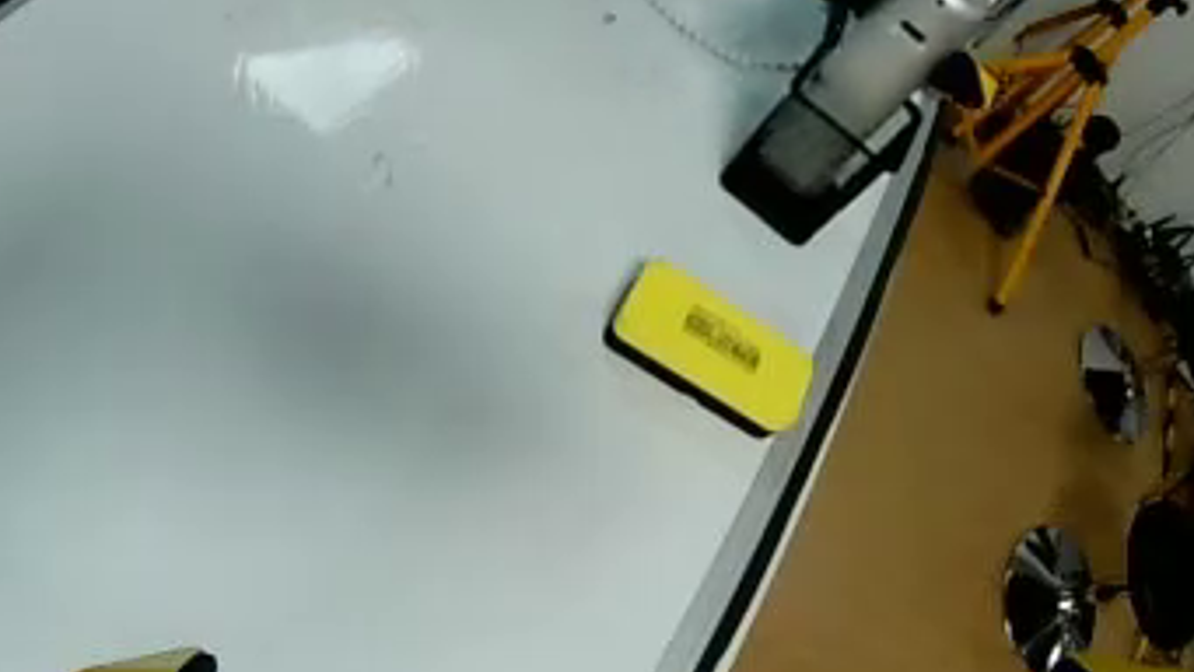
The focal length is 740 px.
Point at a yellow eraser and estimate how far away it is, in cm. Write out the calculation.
Position in the image: (712, 351)
Edge pixels: (621, 292), (803, 404)
Apparent size = √((803 - 621)² + (404 - 292)²) = 214 px
Real size ≈ 11.5 cm
Distance from the camera = focal length · real size / apparent size = 740 · 11.5 / 214 = 39.8 cm
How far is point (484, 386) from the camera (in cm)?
35.6
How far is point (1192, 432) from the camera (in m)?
2.01
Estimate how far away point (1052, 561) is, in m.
1.49
